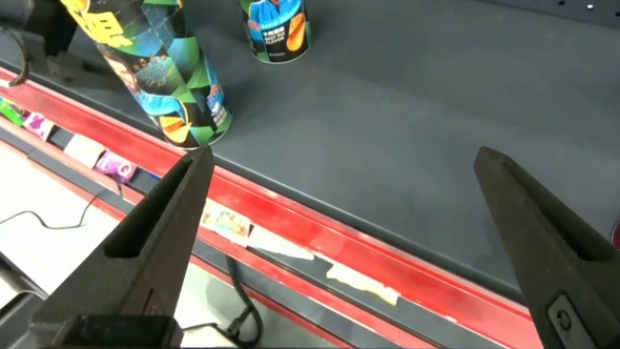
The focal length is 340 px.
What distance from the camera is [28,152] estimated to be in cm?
147.5

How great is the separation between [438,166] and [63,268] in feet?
4.673

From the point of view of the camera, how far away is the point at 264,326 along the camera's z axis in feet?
3.467

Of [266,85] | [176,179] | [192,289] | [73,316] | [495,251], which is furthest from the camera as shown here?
[192,289]

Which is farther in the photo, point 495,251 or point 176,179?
point 495,251

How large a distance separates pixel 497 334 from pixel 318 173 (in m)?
0.166

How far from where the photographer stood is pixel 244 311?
1.067 m

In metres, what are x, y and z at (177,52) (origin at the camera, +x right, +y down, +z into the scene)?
(-0.084, -0.078, 0.222)

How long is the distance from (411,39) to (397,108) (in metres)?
0.094

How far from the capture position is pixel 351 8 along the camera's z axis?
38.2 centimetres

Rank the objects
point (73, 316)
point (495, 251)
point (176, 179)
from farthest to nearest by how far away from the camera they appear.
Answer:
point (495, 251)
point (176, 179)
point (73, 316)

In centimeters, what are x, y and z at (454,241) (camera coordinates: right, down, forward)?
(10.0, 4.6, 23.9)

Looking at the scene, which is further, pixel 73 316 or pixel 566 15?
pixel 566 15

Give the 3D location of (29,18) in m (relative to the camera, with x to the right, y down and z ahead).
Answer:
(-0.210, -0.118, 0.264)

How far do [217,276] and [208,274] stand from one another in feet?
0.221

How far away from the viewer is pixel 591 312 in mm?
69

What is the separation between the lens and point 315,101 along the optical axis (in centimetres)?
31.9

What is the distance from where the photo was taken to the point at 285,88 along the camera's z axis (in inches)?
13.03

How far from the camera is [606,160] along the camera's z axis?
25.7 cm

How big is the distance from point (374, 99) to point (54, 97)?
33.4 centimetres

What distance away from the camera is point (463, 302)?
23.2cm

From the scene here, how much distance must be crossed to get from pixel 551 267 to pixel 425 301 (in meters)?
0.180

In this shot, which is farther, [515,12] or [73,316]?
[515,12]
